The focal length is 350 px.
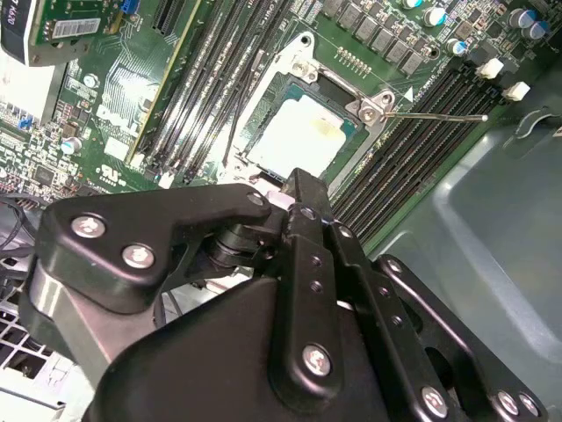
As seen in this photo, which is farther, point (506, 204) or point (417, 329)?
point (506, 204)

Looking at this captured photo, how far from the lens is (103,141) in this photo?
0.720ft

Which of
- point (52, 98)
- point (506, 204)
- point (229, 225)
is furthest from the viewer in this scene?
point (52, 98)

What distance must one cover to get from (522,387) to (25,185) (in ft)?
0.944

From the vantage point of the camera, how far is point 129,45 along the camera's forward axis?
19.0cm

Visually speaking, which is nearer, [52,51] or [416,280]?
[416,280]

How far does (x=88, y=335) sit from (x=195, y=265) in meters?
0.047

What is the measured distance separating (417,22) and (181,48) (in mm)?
122

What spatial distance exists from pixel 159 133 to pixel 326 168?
0.342ft

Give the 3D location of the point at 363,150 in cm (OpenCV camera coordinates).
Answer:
(5.2, -3.6, 21.5)

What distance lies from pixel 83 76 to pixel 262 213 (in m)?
0.160

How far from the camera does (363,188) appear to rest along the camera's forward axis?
22.8 cm

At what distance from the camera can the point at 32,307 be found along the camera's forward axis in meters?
0.073

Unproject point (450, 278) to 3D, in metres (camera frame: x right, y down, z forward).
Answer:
(0.089, 0.036, 0.180)

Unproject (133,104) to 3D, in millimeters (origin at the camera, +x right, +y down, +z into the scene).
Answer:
(-88, -62, 207)

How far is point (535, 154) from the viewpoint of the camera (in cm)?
17.5

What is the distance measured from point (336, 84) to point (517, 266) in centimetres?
12.8

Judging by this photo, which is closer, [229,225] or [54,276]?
[54,276]

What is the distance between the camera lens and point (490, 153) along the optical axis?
20.3cm

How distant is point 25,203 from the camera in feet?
0.792

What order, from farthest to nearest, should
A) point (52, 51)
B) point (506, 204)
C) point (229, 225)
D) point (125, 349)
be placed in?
1. point (506, 204)
2. point (52, 51)
3. point (229, 225)
4. point (125, 349)

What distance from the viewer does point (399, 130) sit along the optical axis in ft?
0.681

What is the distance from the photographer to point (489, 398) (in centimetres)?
8.3
